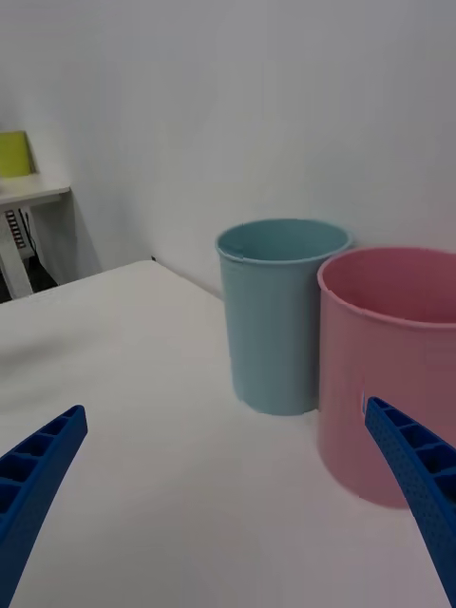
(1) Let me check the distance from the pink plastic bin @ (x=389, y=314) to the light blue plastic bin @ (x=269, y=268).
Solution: approximately 15.2 centimetres
